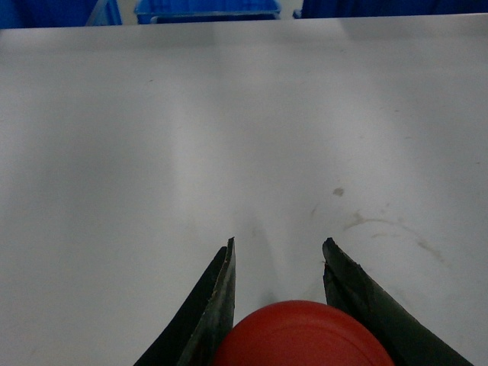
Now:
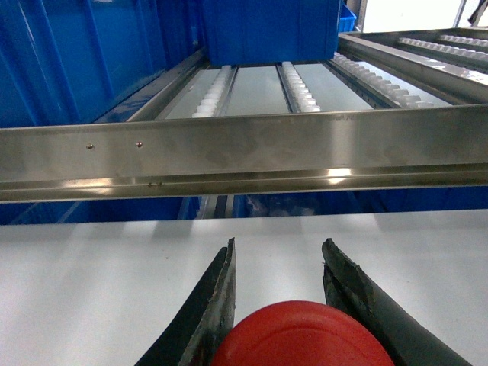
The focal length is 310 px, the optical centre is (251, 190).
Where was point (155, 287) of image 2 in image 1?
out of view
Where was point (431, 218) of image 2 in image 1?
[429, 24]
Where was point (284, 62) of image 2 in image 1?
out of view
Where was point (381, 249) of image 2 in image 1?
[353, 66]
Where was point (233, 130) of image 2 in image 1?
out of view
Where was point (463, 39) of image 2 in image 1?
out of view
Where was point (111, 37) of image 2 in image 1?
out of view
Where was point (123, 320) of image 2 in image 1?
out of view
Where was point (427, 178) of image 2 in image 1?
out of view
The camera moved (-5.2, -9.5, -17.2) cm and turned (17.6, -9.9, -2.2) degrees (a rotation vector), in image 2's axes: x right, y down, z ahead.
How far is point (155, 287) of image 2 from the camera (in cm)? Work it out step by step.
In image 1: out of view, so can't triangulate
Estimated depth ≈ 37.5 cm
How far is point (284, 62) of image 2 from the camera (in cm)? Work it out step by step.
In image 1: out of view, so can't triangulate
Estimated depth ≈ 77.3 cm
